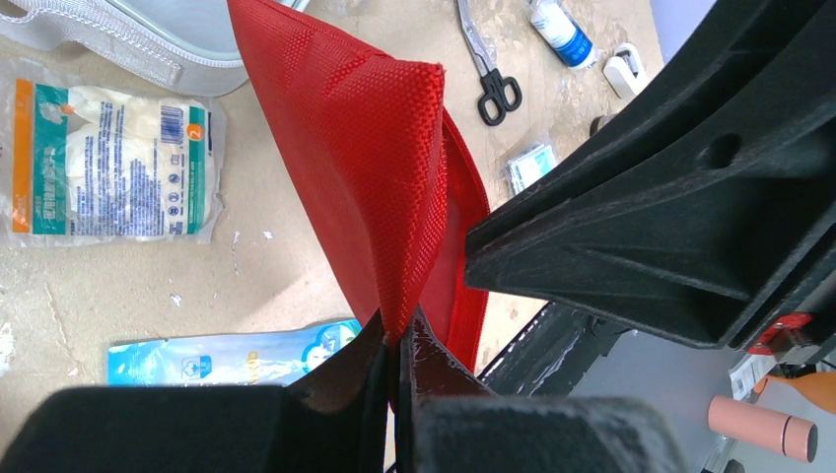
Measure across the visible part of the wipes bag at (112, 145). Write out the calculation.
True span ≈ 8.7 cm
Edge pixels: (112, 90), (112, 239)
Span in the image = 239 − 90 = 149 px
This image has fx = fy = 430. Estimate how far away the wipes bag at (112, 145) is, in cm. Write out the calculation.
Distance = focal length × true span / span in the image = 430 × 8.7 / 149 = 25.1 cm
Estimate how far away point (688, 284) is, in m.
0.115
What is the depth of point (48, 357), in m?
0.235
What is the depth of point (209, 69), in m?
0.213
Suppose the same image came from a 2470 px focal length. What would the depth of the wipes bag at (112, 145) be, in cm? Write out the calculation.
Distance = focal length × true span / span in the image = 2470 × 8.7 / 149 = 144.2 cm
